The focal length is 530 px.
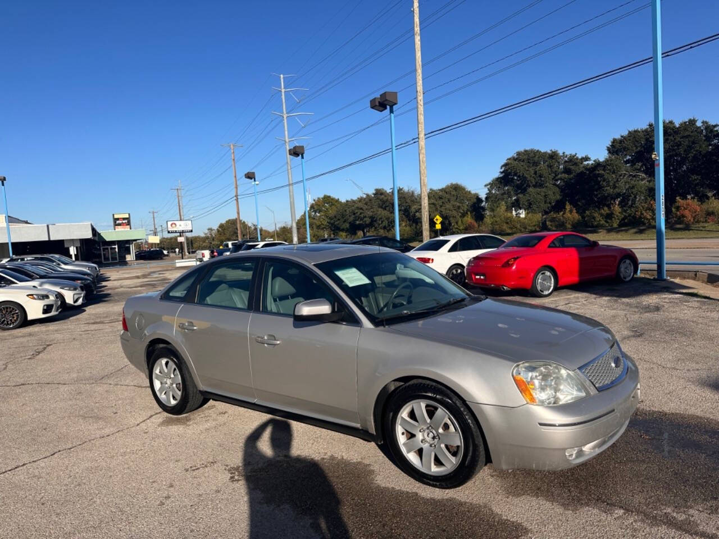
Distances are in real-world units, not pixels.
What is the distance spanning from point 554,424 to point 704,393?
2897 mm

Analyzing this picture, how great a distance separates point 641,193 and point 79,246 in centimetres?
5688

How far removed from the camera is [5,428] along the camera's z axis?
525cm

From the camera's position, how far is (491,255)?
11.7 metres

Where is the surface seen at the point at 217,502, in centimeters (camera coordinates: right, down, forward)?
(-96, 156, 359)

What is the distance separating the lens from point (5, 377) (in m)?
7.35

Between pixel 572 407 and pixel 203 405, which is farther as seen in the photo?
pixel 203 405

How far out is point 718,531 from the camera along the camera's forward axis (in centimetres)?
291

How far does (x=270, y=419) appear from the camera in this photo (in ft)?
16.6

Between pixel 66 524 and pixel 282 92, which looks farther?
pixel 282 92

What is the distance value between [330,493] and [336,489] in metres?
0.06

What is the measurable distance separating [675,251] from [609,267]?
14.0 meters

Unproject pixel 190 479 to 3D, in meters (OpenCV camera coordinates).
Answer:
(-1.25, 1.56, 3.95)

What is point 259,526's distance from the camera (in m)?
3.27

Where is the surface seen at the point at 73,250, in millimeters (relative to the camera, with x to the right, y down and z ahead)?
(-27090, -1838, 50656)

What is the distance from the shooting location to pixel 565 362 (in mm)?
3375

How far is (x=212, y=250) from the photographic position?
3481 cm

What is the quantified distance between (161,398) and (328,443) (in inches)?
78.6

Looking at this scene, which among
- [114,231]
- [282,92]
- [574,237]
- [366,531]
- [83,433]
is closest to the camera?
[366,531]

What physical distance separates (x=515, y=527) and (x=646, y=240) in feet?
122

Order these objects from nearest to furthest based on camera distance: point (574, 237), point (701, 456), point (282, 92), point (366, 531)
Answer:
point (366, 531) → point (701, 456) → point (574, 237) → point (282, 92)

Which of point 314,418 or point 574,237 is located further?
point 574,237

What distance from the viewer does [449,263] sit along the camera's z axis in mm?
14289
